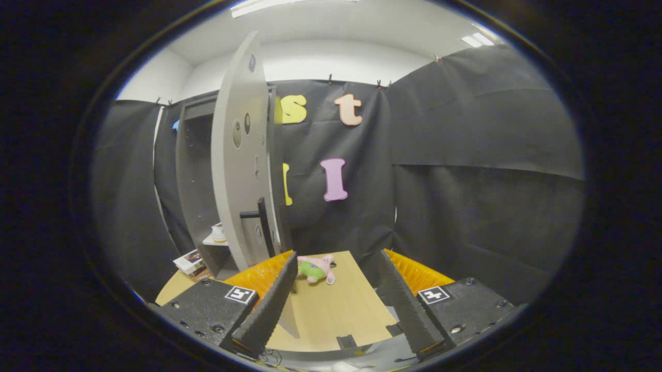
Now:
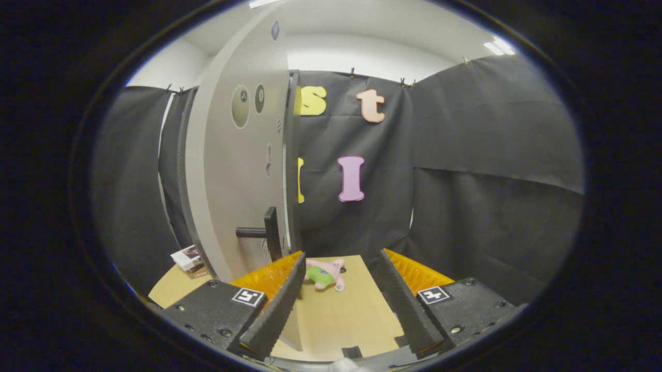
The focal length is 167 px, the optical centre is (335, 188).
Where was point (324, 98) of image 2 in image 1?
[304, 106]
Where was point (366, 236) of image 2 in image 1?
[353, 233]
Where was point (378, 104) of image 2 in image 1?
[356, 108]
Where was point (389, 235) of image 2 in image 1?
[376, 230]
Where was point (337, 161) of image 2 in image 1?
[320, 164]
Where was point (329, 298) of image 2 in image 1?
[322, 291]
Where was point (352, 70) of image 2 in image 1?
[330, 77]
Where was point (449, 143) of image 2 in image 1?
[423, 140]
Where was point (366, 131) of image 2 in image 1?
[345, 134]
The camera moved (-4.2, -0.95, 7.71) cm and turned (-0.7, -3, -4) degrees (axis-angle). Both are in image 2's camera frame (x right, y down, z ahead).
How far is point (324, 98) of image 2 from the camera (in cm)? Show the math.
In image 1: (304, 106)
Lens distortion: too large to triangulate
Estimated depth: about 92.9 cm
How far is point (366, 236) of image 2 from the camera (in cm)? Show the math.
In image 1: (353, 233)
Lens distortion: too large to triangulate
Estimated depth: about 112.3 cm
